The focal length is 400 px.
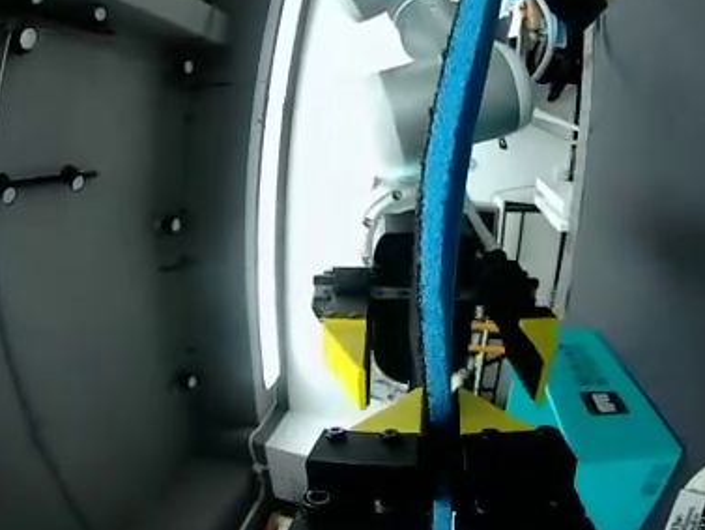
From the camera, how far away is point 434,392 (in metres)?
0.092

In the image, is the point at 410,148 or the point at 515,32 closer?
the point at 410,148

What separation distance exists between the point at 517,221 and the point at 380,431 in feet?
10.022

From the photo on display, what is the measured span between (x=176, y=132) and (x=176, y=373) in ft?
6.777

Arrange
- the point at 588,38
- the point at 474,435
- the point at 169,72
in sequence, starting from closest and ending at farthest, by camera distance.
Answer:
the point at 474,435
the point at 588,38
the point at 169,72

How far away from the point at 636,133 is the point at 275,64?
2999 mm

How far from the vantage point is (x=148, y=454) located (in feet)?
9.064

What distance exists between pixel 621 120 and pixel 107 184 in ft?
9.462

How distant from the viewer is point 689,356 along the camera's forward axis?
308 millimetres

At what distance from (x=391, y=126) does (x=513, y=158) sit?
9.212 feet

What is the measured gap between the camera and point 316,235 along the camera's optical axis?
11.208 feet

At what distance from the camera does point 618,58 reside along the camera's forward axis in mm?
534

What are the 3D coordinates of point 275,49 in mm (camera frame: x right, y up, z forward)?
(-696, 1683, 2811)

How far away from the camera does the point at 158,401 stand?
117.58 inches

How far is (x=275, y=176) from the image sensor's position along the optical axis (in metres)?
3.159

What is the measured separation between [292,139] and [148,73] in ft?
4.584

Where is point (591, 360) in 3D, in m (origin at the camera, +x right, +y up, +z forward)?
(0.354, -0.153, 0.508)

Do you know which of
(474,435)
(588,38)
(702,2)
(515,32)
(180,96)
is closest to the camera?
(474,435)

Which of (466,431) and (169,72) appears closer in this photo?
(466,431)

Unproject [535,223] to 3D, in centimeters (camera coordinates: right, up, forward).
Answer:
(141.4, 31.5, 282.3)

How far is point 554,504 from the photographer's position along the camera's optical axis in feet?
0.206

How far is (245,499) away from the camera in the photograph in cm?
317.4

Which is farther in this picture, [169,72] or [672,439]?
[169,72]
